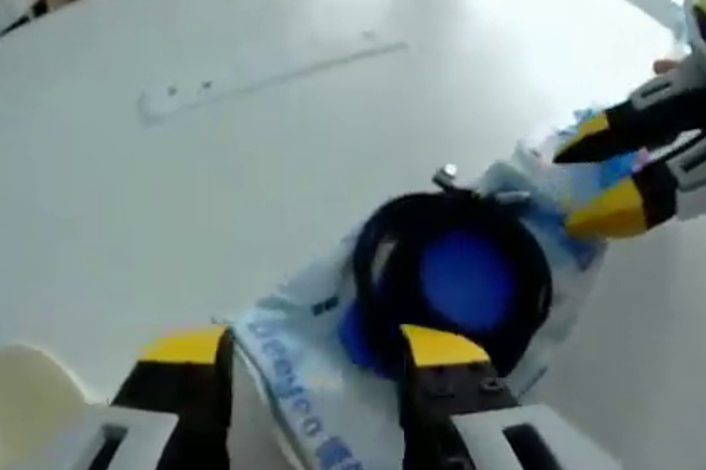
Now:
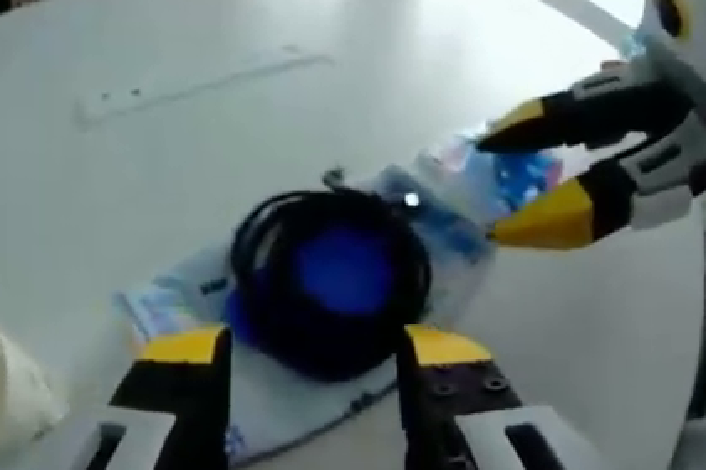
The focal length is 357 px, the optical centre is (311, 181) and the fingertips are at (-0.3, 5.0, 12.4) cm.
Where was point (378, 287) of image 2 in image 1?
[501, 297]
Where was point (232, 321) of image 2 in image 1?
[344, 341]
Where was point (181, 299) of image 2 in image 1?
[292, 322]
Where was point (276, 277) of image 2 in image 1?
[392, 290]
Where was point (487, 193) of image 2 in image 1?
[590, 190]
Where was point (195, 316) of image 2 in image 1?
[307, 340]
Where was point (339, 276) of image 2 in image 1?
[462, 286]
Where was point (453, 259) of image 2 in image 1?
[566, 262]
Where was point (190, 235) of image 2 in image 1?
[286, 246]
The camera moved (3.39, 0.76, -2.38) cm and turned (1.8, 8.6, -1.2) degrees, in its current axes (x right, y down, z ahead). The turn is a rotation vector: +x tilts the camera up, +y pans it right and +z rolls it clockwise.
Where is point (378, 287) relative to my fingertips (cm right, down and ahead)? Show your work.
Same point in image 1: (501, 297)
Lens distortion: too large to triangulate
Depth by eye ≈ 19.6 cm
Right of the camera ≈ 3.9 cm
Down from the camera ≈ 6.1 cm
Offset = (right, down, depth) - fingertips = (3.9, 6.1, 19.6) - (-0.3, 5.0, 12.4) = (4.2, 1.1, 7.2) cm
Between the fingers? no
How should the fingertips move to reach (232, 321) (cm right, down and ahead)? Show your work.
Same point in image 1: (344, 341)
Lens distortion: too large to triangulate
Depth by eye ≈ 17.4 cm
Right of the camera ≈ -4.1 cm
Down from the camera ≈ 7.4 cm
Offset = (right, down, depth) - fingertips = (-4.1, 7.4, 17.4) - (-0.3, 5.0, 12.4) = (-3.8, 2.4, 5.0) cm
Between the fingers? no
